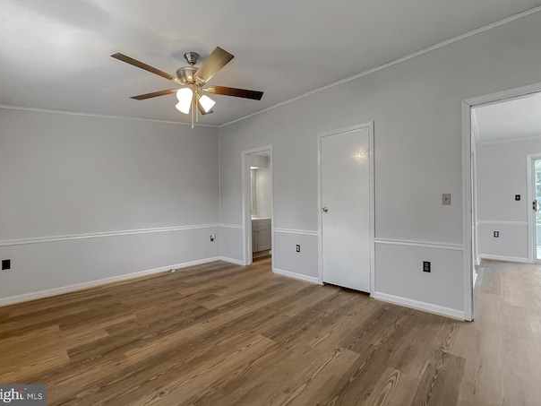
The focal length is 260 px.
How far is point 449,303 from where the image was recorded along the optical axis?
258 cm

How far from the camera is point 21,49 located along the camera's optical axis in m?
2.24

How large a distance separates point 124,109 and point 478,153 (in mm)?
7017

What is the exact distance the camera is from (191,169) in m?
4.85

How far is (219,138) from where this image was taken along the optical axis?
520cm

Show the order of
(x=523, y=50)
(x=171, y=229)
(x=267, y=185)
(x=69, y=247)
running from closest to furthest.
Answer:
(x=523, y=50)
(x=69, y=247)
(x=171, y=229)
(x=267, y=185)

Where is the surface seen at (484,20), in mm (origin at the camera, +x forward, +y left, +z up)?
(2190, -1807, 1548)

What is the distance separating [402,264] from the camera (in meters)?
2.87

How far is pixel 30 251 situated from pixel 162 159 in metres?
2.25

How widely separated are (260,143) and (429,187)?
8.69ft

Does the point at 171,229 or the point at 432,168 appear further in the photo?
the point at 171,229

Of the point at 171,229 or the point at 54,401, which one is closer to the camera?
the point at 54,401

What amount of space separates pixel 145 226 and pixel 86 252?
901 mm

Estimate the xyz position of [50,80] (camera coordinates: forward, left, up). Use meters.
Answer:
(2.81, 2.45, 1.37)

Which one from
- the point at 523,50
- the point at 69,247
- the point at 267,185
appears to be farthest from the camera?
the point at 267,185

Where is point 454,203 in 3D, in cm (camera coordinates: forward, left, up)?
(253, -180, -1)

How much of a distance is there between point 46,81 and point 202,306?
10.2 ft

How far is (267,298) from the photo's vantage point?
3160 millimetres

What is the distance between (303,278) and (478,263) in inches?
147

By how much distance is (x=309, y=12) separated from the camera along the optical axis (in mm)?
1999

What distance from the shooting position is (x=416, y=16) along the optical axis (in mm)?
2106

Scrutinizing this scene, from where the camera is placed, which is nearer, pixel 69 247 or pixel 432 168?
pixel 432 168

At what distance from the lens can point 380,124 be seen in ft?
9.89
